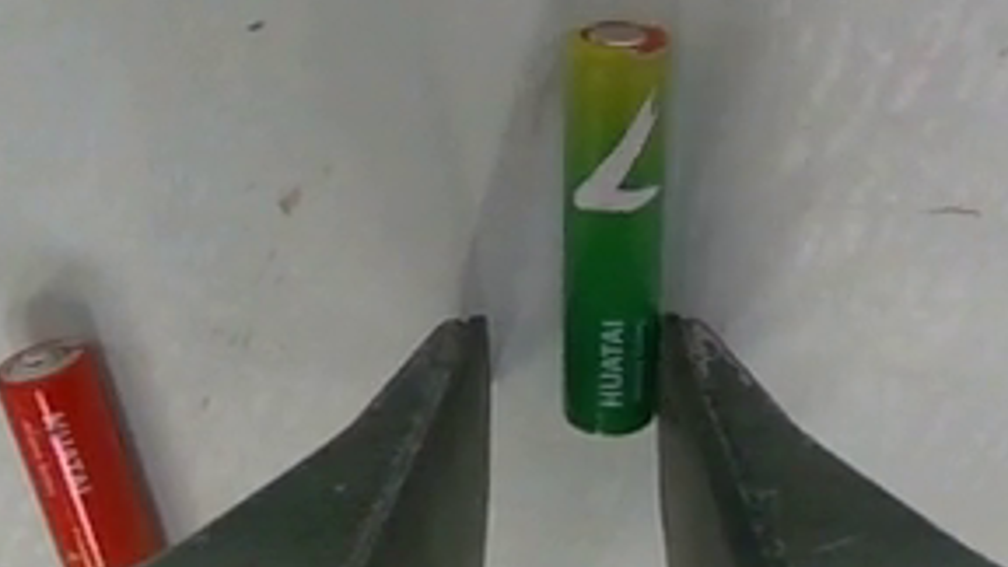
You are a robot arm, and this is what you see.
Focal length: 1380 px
Give an estimate of the overall length of the green battery located at (617, 61). Use a full sentence. Judging from the image, the green battery located at (617, 61) is about 4.5 centimetres long.
Based on this photo, what's the distance between the red battery located at (57, 397) and the green battery located at (617, 61)? Use a full sentence. Taking depth into account, the red battery located at (57, 397) and the green battery located at (617, 61) are 7.0 centimetres apart.
